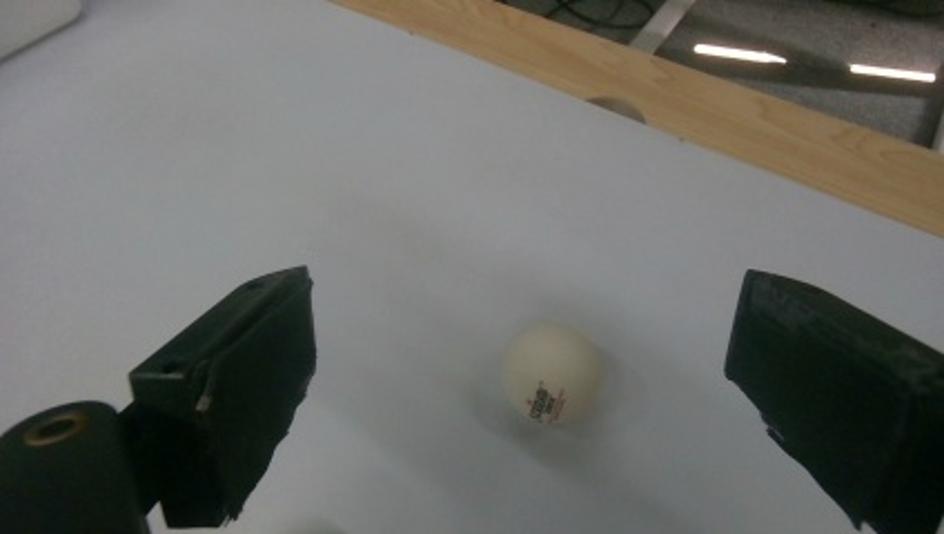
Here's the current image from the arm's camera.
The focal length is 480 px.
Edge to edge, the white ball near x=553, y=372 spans 3.8 cm.
